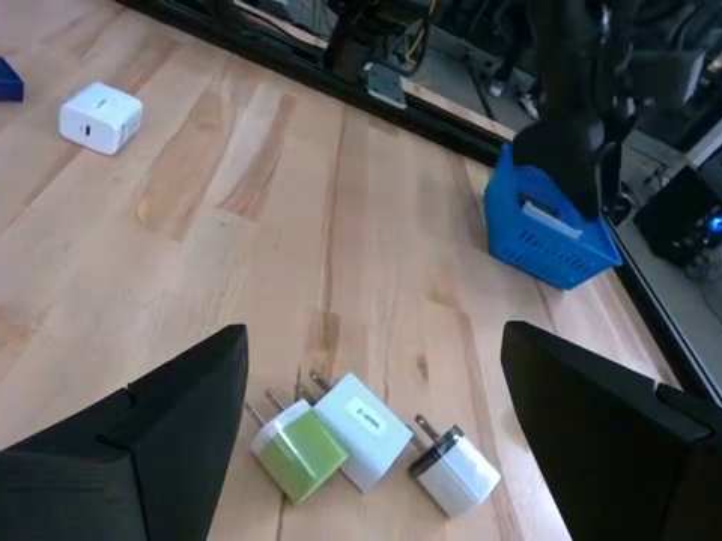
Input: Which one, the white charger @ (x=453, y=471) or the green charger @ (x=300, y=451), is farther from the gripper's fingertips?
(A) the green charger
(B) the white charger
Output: (B) the white charger
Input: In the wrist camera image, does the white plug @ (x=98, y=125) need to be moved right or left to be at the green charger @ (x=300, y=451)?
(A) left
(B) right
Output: (B) right
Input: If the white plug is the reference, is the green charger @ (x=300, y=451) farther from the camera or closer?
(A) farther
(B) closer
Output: (B) closer
